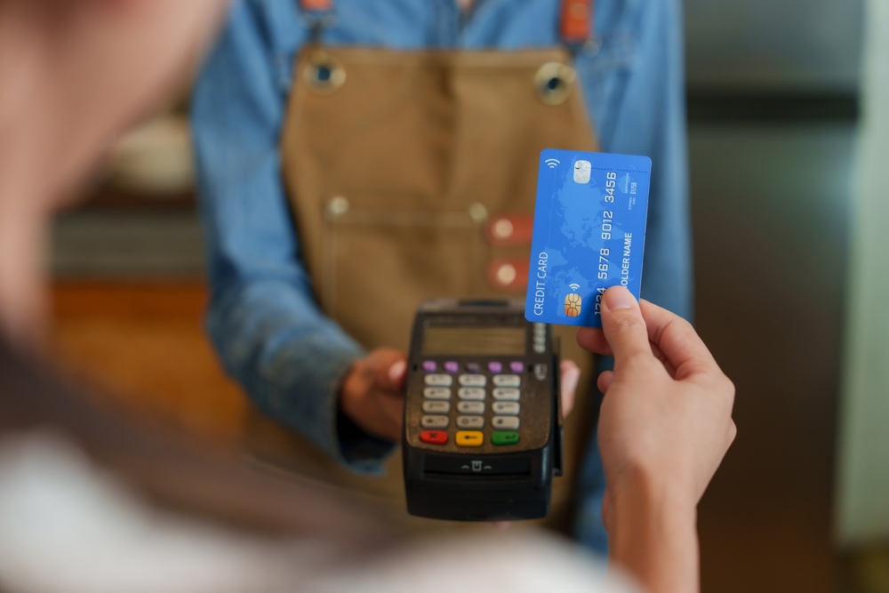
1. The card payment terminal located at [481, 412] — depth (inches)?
24.6 in.
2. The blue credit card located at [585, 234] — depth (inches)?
22.7 in.
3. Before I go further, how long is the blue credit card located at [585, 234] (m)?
0.092 m.
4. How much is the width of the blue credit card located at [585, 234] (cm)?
5.9 cm.
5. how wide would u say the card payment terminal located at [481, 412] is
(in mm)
87 mm.
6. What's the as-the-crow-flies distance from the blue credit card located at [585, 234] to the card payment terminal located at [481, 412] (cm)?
12.1 cm.
